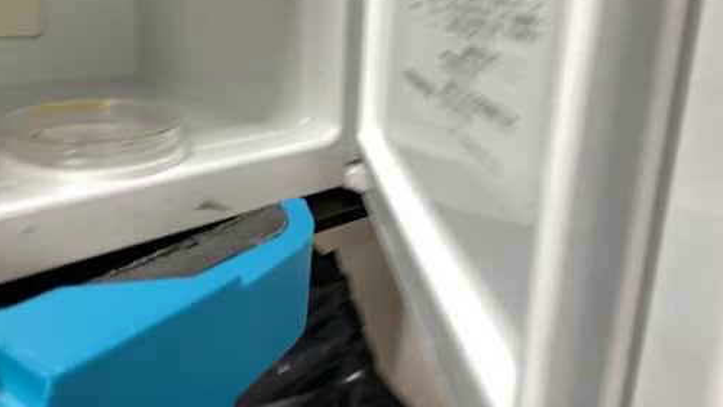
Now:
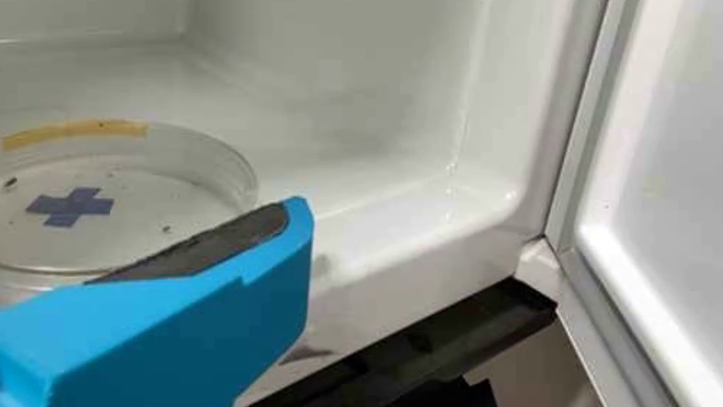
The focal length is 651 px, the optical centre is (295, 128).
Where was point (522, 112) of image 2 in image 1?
[330, 83]
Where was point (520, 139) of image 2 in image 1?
[332, 99]
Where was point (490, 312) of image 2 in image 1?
[326, 202]
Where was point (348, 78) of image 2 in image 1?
[240, 82]
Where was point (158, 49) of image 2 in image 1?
[116, 82]
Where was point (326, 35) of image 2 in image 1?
[225, 57]
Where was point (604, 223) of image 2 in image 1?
[372, 134]
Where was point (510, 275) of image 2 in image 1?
[339, 184]
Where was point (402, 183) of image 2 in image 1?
[270, 133]
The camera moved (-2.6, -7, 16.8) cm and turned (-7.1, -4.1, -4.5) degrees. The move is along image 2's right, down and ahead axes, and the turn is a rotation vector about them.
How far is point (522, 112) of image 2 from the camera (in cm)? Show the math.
In image 1: (330, 83)
Lens distortion: small
With the camera's turn undone = (330, 83) rotated by (7.1, 4.1, 4.5) degrees = (385, 5)
Disparity in x = 385 − 522 = -137 px
Pixels from centre = 385 − 295 = 90 px
Depth = (focal length × move right − pixels from centre × move ahead) / disparity = (651 × (-2.6) − 90 × 16.8) / (-137) = (-1692.6 − 1512) / (-137) = -3204.6 / (-137) = 23.4 cm
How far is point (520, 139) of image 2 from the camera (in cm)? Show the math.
In image 1: (332, 99)
Lens distortion: small
With the camera's turn undone = (332, 99) rotated by (7.1, 4.1, 4.5) degrees = (385, 22)
Disparity in x = 385 − 520 = -135 px
Pixels from centre = 385 − 295 = 90 px
Depth = (focal length × move right − pixels from centre × move ahead) / disparity = (651 × (-2.6) − 90 × 16.8) / (-135) = (-1692.6 − 1512) / (-135) = -3204.6 / (-135) = 23.7 cm
